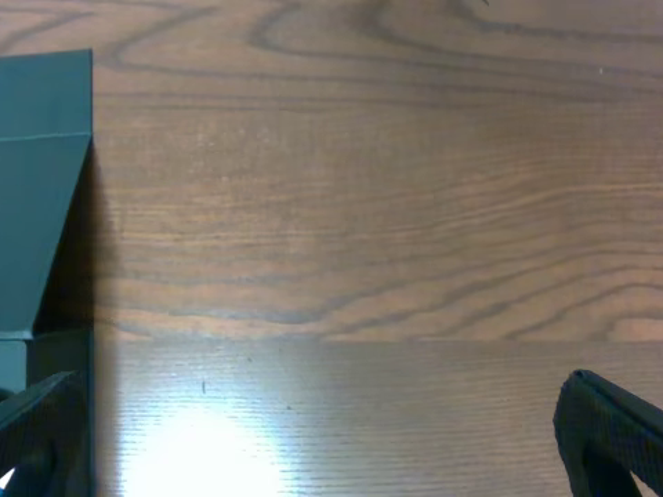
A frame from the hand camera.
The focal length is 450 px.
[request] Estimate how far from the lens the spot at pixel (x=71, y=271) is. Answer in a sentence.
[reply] Looking through the camera, the spot at pixel (x=71, y=271) is about 366 millimeters away.
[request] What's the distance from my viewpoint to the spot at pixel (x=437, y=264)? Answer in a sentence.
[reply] Looking through the camera, the spot at pixel (x=437, y=264) is about 370 millimeters away.
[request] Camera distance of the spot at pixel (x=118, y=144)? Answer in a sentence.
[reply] Relative to the camera, the spot at pixel (x=118, y=144) sits at a depth of 375 millimeters.
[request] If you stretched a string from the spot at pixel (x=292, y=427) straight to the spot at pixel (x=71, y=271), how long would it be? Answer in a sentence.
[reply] The distance of the spot at pixel (x=292, y=427) from the spot at pixel (x=71, y=271) is about 227 millimeters.
